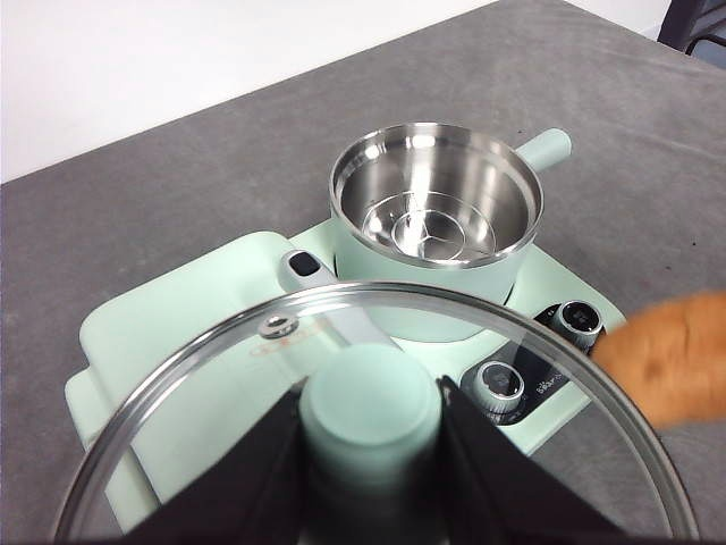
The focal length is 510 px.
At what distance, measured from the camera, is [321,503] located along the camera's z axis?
0.353 feet

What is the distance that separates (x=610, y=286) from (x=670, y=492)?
40.5 centimetres

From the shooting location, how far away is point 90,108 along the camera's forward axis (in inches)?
23.53

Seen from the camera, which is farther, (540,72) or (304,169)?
(540,72)

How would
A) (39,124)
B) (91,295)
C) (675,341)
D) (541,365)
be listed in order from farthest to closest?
(39,124), (91,295), (541,365), (675,341)

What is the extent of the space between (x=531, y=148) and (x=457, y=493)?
40.4 centimetres

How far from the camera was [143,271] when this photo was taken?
500 millimetres

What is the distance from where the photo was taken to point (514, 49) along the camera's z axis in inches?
31.81

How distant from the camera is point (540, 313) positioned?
410 millimetres

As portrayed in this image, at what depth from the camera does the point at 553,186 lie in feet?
1.971

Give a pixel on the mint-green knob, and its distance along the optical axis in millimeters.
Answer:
(371, 397), 106 millimeters

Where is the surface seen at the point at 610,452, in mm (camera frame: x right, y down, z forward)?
(183, 137, 396)

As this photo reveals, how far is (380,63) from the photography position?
30.44 inches

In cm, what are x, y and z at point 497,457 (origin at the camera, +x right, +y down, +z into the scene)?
(2.0, 3.0, 8.4)

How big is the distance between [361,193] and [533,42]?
576 mm

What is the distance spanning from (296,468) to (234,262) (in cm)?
31.7

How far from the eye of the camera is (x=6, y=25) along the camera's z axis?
496 mm

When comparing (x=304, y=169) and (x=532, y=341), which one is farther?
(x=304, y=169)
